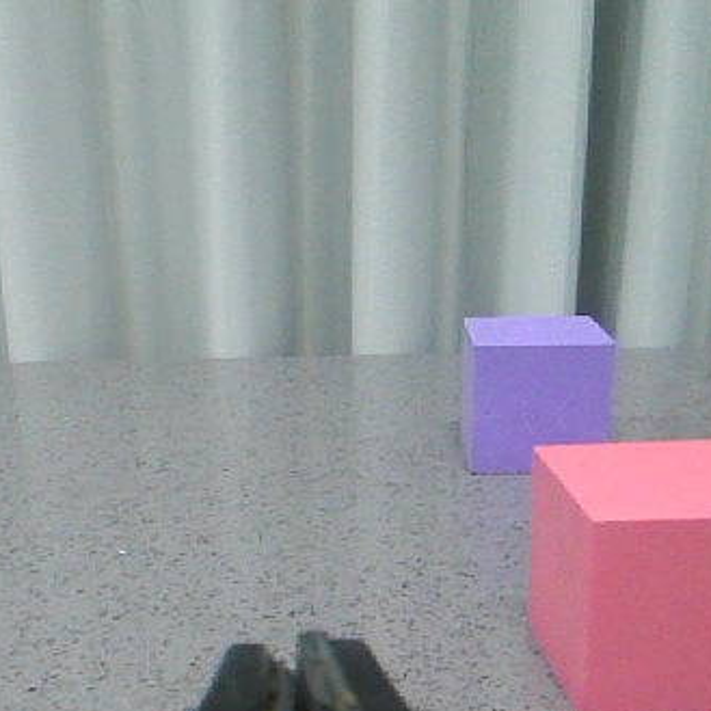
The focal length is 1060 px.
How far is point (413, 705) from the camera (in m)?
0.30
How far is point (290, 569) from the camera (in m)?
0.39
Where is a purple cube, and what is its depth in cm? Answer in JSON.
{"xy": [534, 392], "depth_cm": 46.5}
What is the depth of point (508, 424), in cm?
47.1
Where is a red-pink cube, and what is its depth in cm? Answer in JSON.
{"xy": [675, 573], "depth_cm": 27.6}
